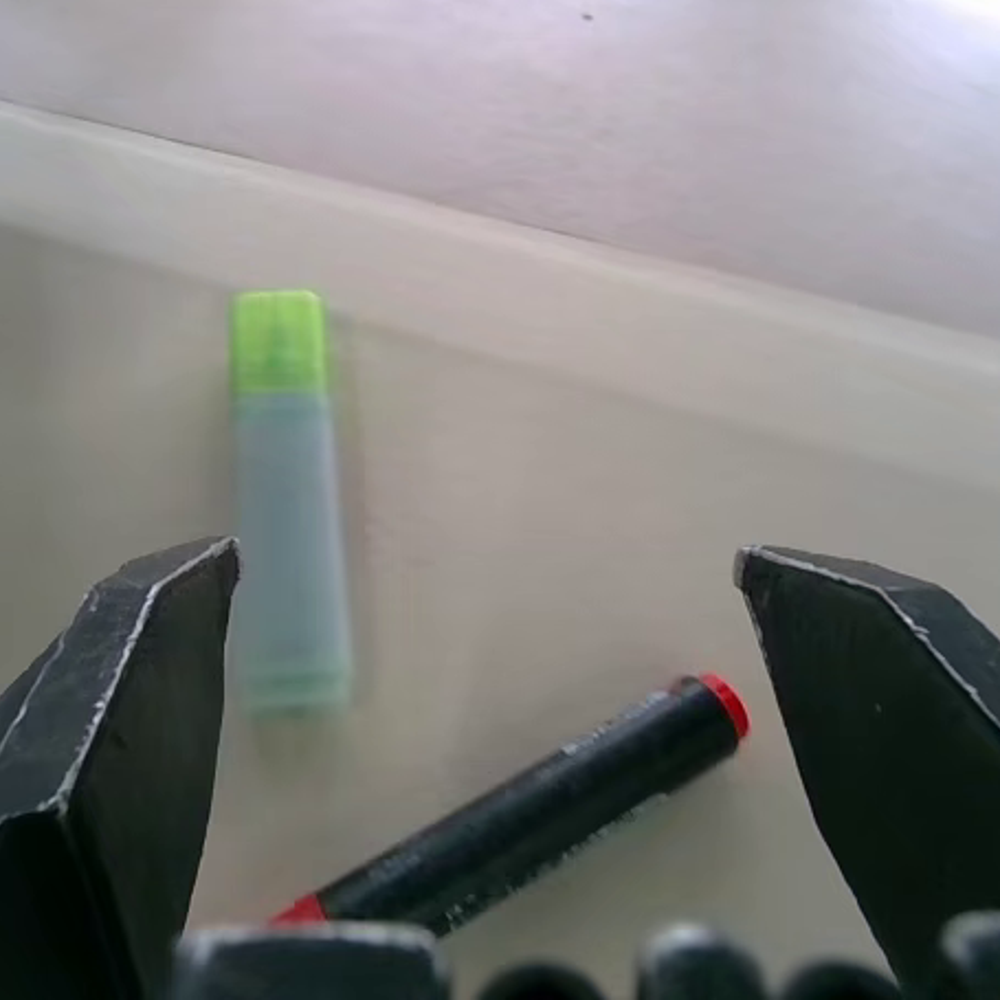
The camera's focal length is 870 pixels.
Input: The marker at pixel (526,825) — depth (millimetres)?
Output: 143 millimetres.
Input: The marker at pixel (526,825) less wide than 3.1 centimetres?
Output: Yes.
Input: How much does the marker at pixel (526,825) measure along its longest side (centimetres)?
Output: 7.3 centimetres.
